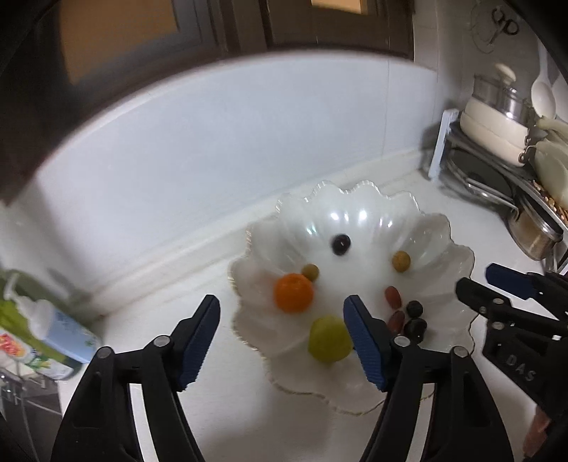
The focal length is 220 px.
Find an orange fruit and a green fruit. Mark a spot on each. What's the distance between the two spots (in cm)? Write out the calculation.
Orange fruit: at (293, 289), depth ≈ 23.0 cm
Green fruit: at (330, 344), depth ≈ 18.1 cm
Offset in the image plane ≈ 5.4 cm
Depth offset = 23.0 - 18.1 = 4.9 cm
Straight-line distance = sqrt(offset in the image plane^2 + depth offset^2) = sqrt(5.4^2 + 4.9^2) = 7.3 cm
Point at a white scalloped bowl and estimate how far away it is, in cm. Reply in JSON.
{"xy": [381, 225], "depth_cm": 29.1}
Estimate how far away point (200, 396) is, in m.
0.19
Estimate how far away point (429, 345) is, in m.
0.18
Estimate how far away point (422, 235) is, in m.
0.26
